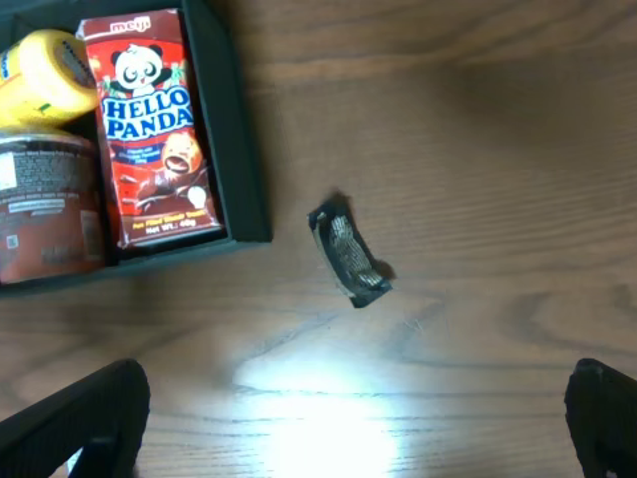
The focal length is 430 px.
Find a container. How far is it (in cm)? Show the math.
Pixel: (36, 165)
Edge pixels: (33, 133), (54, 275)
Apparent span = √((54 - 33)² + (275 - 133)²) = 144 px
True span ≈ 9.9 cm
Distance from the camera = focal length × true span / apparent span = 430 × 9.9 / 144 = 29.6 cm
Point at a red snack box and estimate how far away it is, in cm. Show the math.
Pixel: (154, 159)
Edge pixels: (99, 136), (193, 117)
Apparent span = √((193 - 99)² + (136 - 117)²) = 96 px
True span ≈ 5.9 cm
Distance from the camera = focal length × true span / apparent span = 430 × 5.9 / 96 = 26.4 cm
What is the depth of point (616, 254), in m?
0.318
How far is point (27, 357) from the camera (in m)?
0.360
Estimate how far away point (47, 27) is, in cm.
29.5
